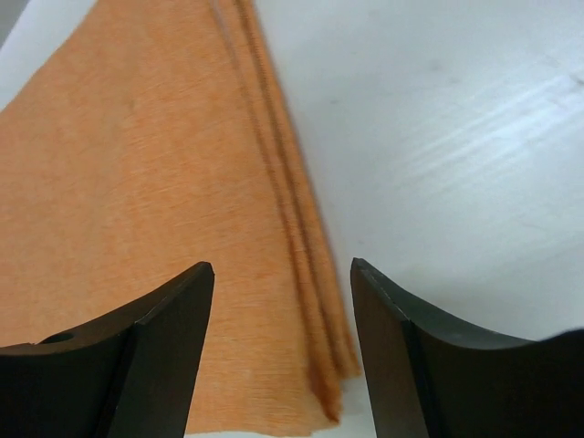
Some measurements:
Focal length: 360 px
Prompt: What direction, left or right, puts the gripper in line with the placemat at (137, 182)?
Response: left

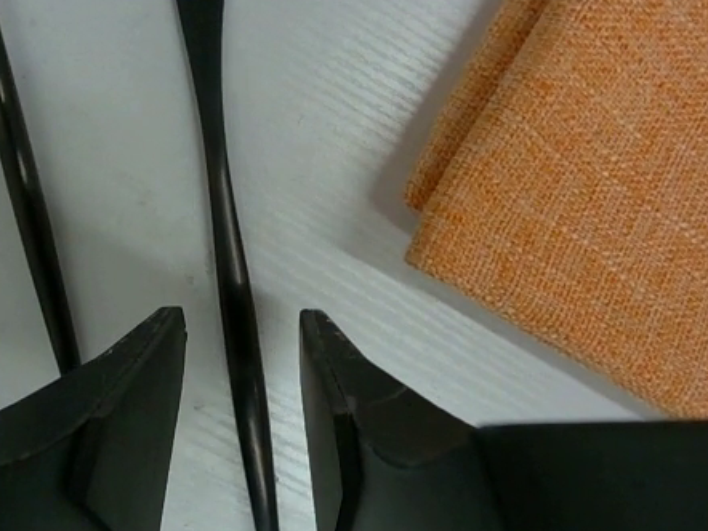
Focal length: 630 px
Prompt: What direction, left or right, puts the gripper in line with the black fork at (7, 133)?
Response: left

